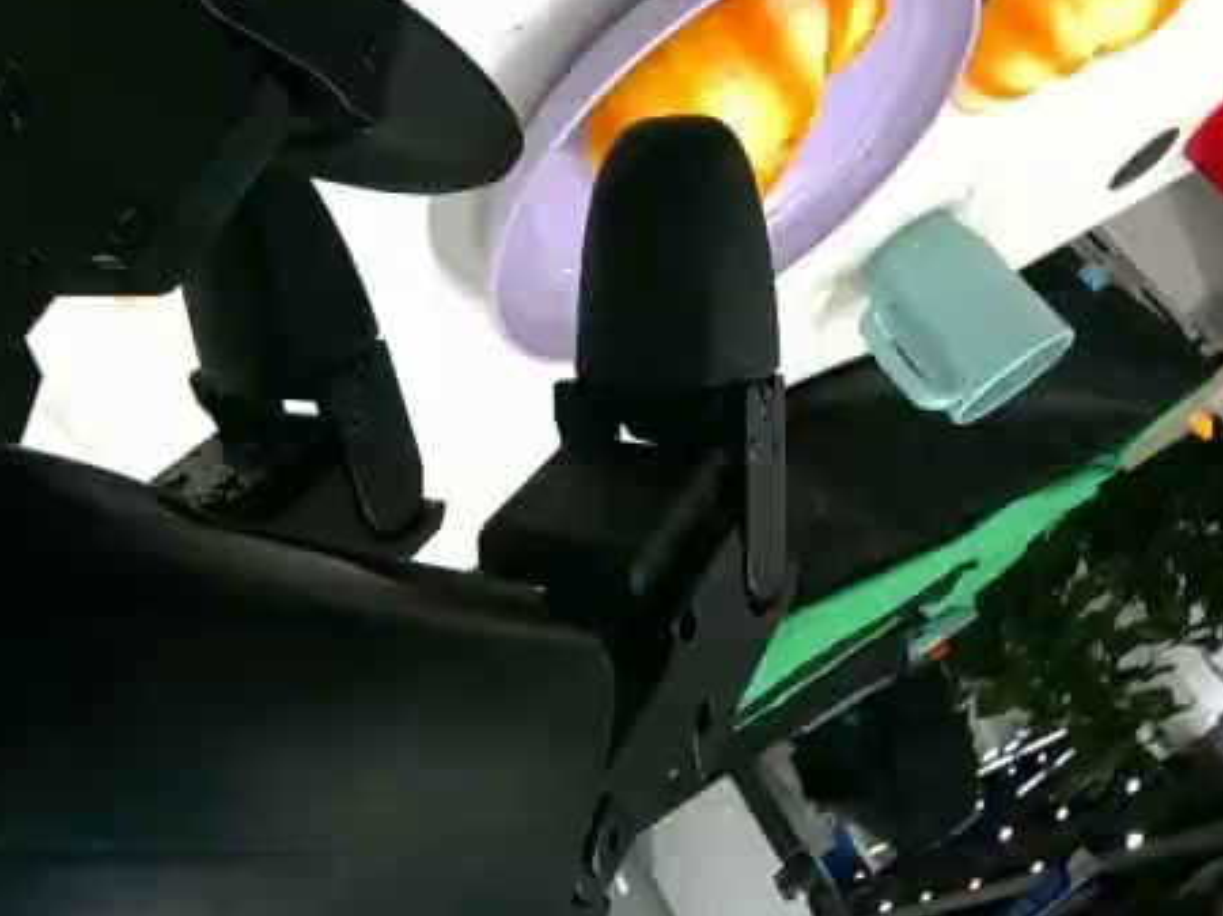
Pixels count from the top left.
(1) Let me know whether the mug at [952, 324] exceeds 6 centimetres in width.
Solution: Yes.
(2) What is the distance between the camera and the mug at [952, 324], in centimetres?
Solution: 54.5
